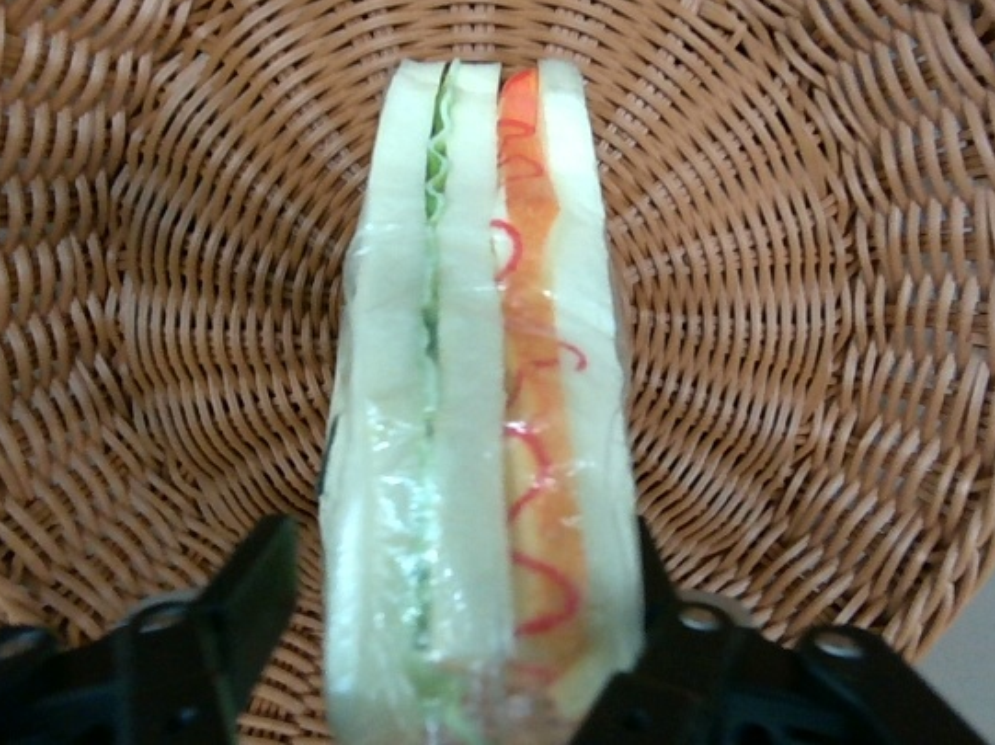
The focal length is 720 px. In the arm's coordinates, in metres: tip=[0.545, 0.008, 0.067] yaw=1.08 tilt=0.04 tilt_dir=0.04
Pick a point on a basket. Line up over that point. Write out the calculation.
Basket: pixel (826, 54)
Spot straight below the gripper: (457, 541)
Offset right in the picture ≈ 0.098 m
Offset up in the picture ≈ 0.114 m
Picture right, in the arm's axes = (cos(yaw), sin(yaw)) = (cos(1.08), sin(1.08)) = (0.471, 0.882)
Picture up, in the arm's axes = (-sin(yaw), cos(yaw)) = (-0.882, 0.471)
Move = offset right · picture right + offset up · picture up = 0.098 · (0.471, 0.882) + 0.114 · (-0.882, 0.471) = (-0.054, 0.140) m
Target = tip + move = (0.545, 0.008) + (-0.054, 0.140) = (0.491, 0.148) m
Distance to move = √((-0.054)² + 0.140²) = 0.150 m
Lined up already (within 0.02 m)? 0.150 ≥ 0.02, so no
